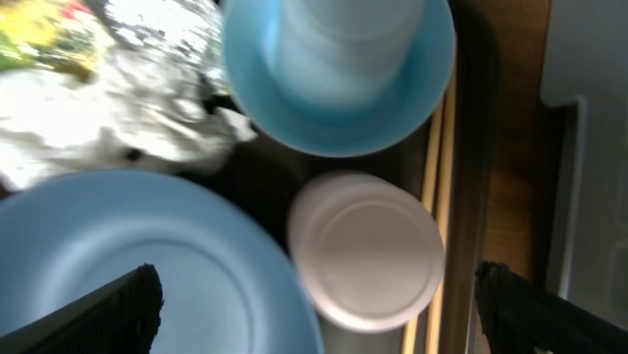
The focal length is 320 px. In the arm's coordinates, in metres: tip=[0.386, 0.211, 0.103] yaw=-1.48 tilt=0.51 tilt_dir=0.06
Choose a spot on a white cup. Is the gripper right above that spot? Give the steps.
White cup: pixel (365, 245)
Going straight down, the gripper lands at: (309, 274)
Offset right in the picture ≈ 0.020 m
Offset up in the picture ≈ 0.010 m
Picture right, in the arm's axes = (cos(yaw), sin(yaw)) = (cos(-1.48), sin(-1.48)) = (0.091, -0.996)
Picture up, in the arm's axes = (-sin(yaw), cos(yaw)) = (0.996, 0.091)
Move = offset right · picture right + offset up · picture up = 0.020 · (0.091, -0.996) + 0.010 · (0.996, 0.091) = (0.012, -0.019) m
Target = tip + move = (0.386, 0.211) + (0.012, -0.019) = (0.398, 0.192) m
Distance to move = √(0.012² + (-0.019)²) = 0.022 m
Lined up (within 0.02 m)? 0.022 ≥ 0.02, so no
